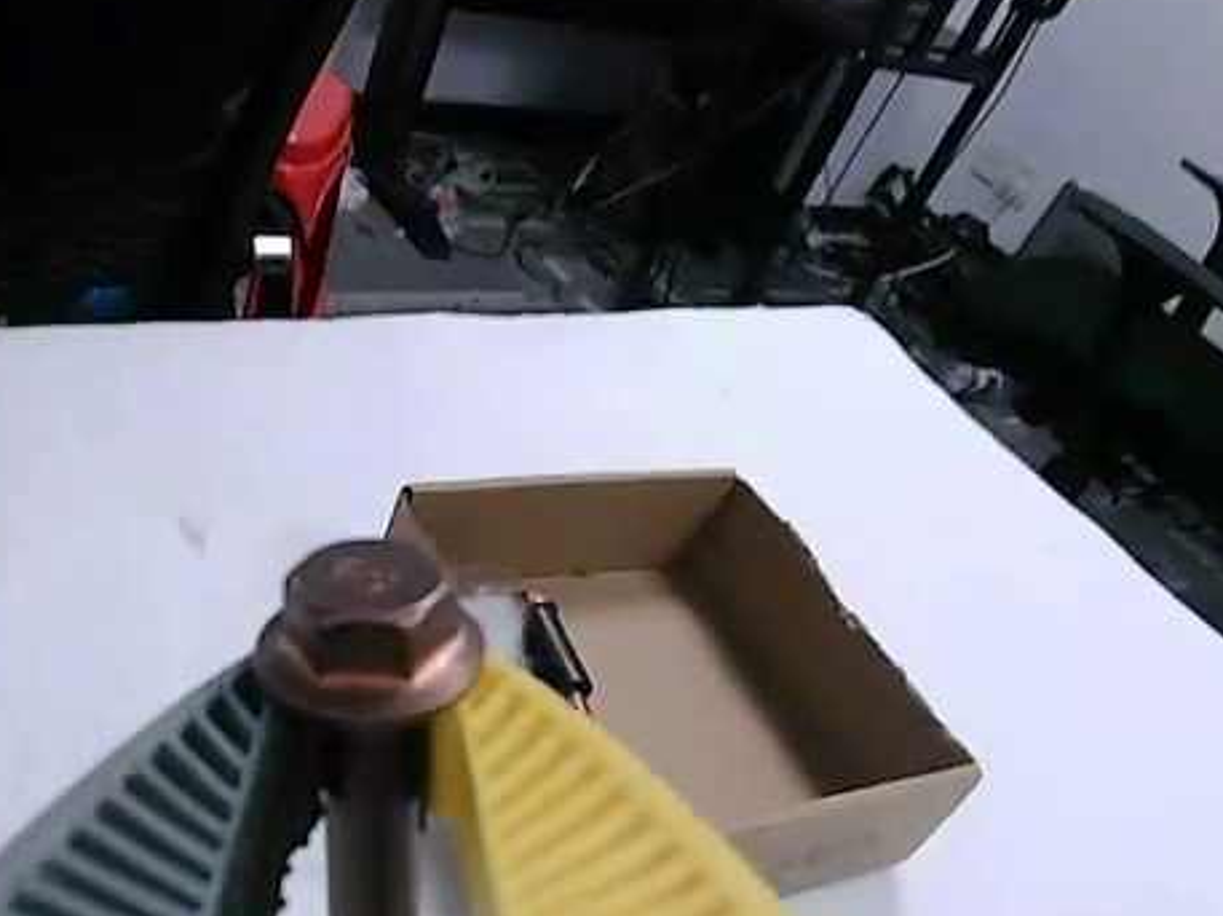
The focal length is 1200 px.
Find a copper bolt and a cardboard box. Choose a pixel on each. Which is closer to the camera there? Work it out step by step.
Copper bolt: pixel (373, 646), depth ≈ 11.5 cm
Cardboard box: pixel (723, 654), depth ≈ 46.9 cm
Compare the depths: 11.5 < 46.9
Closer to the camera: copper bolt
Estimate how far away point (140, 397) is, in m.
0.493
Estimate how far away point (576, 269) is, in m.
2.650
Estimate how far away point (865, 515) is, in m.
0.592
